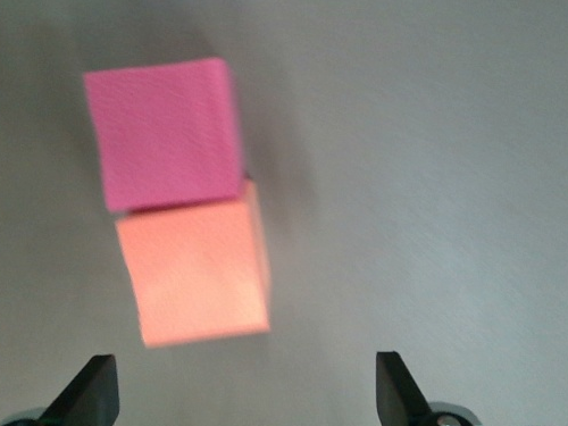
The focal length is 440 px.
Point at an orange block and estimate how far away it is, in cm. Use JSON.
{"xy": [200, 272], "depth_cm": 19.8}
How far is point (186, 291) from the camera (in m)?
0.199
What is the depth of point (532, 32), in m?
0.228
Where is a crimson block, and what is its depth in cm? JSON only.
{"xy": [166, 135], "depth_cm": 19.1}
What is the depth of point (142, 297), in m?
0.201
